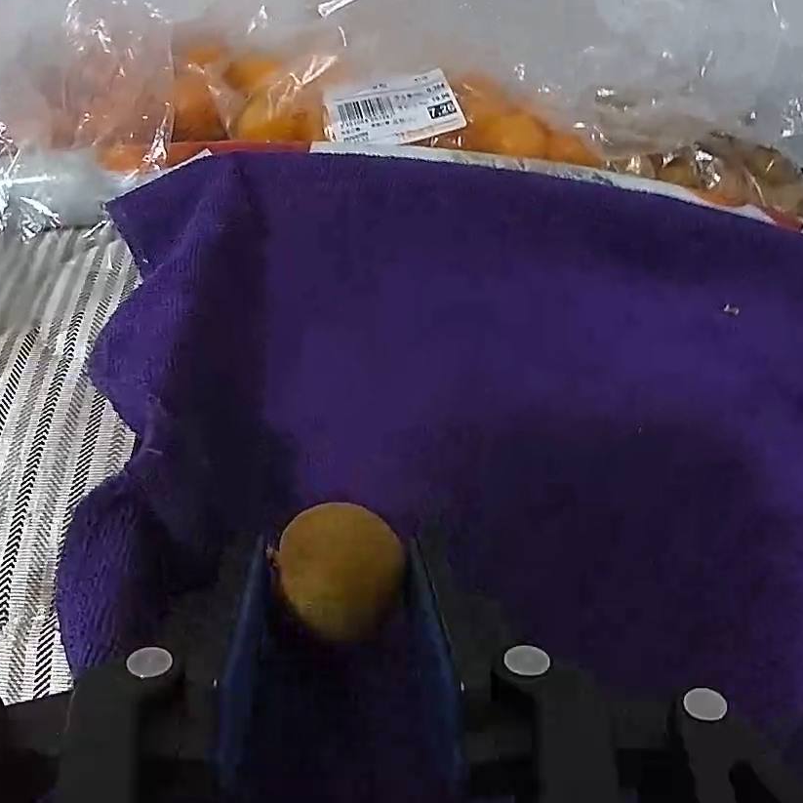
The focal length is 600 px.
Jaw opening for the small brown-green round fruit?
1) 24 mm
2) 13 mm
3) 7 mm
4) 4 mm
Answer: 1) 24 mm
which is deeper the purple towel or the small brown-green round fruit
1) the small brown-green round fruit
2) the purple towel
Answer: 2) the purple towel
